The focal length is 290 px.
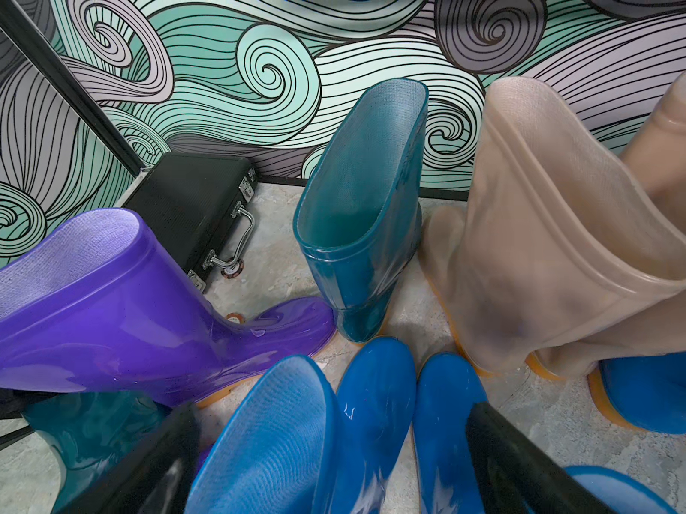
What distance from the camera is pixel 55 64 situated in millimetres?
520

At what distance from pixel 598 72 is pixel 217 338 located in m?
0.537

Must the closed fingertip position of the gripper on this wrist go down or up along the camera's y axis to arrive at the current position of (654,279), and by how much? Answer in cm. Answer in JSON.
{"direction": "up", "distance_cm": 4.0}

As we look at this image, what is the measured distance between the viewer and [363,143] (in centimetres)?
23.0

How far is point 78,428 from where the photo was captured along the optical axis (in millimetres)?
333

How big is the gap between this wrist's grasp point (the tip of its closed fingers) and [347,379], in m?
0.252

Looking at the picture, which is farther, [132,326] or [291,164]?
[291,164]

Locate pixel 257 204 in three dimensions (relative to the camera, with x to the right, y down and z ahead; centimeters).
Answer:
(-17.1, -9.8, 56.3)

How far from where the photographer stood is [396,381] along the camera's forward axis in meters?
0.325

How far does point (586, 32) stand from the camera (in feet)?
1.131

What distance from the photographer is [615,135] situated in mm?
421

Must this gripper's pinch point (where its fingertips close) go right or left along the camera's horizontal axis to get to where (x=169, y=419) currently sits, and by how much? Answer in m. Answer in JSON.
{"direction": "left", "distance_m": 0.046}

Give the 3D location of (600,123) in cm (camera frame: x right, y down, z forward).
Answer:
(35.2, -17.2, 41.2)

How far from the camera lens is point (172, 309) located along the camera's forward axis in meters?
0.226

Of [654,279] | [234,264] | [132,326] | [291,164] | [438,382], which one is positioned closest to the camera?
[654,279]

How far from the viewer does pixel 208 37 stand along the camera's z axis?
17.39 inches

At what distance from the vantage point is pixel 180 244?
44.3cm

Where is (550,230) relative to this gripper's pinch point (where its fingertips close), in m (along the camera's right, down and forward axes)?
(0.122, -0.064, 0.074)

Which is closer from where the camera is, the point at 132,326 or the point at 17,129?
the point at 132,326

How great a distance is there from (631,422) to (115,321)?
473mm

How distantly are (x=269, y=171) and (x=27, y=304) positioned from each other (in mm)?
499

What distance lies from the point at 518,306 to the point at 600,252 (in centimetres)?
8.8

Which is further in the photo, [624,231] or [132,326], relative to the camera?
[132,326]

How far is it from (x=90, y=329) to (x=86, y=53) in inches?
23.36

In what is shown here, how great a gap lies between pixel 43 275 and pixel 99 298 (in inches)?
1.95

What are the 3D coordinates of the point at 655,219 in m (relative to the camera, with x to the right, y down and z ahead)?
(0.152, -0.017, 0.148)

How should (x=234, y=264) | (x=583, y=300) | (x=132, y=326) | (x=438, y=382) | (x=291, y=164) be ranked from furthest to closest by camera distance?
(x=291, y=164)
(x=234, y=264)
(x=438, y=382)
(x=132, y=326)
(x=583, y=300)
